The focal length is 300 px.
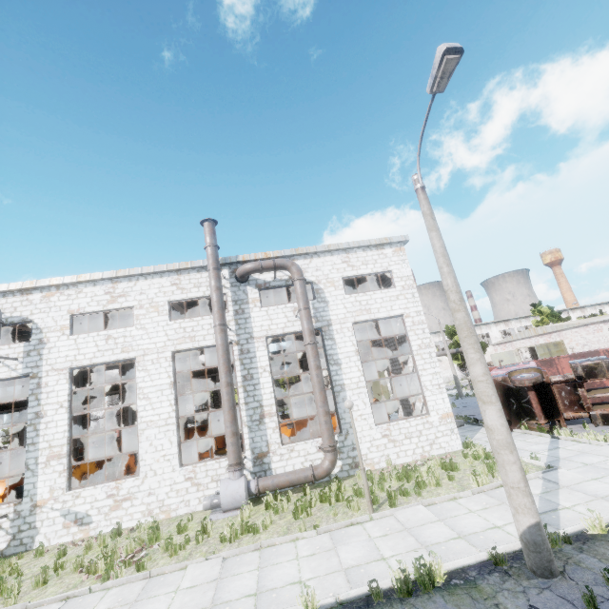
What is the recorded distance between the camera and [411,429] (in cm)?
1461

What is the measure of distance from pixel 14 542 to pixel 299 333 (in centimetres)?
1414

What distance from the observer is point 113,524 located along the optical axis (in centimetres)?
1245

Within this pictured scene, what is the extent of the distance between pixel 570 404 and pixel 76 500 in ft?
74.1

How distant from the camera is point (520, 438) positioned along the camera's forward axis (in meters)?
14.6

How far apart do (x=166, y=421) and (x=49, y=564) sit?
5.49m

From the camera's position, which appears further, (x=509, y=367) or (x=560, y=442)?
(x=509, y=367)

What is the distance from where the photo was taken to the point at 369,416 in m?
14.6

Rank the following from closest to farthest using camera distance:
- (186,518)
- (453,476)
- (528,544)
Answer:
(528,544)
(453,476)
(186,518)

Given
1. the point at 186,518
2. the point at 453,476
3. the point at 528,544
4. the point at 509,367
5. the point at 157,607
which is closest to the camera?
the point at 528,544

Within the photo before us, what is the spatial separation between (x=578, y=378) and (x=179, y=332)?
62.9 feet

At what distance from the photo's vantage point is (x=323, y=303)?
15953 mm

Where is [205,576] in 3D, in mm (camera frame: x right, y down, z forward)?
(-2547, 6960, 7801)

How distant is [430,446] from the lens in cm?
1448

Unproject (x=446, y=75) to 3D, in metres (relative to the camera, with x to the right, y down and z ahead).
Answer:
(3.03, -4.88, 6.49)

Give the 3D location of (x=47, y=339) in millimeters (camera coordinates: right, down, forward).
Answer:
(-11986, 1617, 14180)

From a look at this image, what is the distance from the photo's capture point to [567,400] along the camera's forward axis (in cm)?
1476

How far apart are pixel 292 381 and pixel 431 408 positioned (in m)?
62.8

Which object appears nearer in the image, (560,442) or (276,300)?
(560,442)

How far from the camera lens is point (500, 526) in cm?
757

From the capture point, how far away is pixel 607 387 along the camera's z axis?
14.5 metres

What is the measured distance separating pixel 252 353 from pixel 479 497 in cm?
1027

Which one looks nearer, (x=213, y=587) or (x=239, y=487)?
(x=213, y=587)
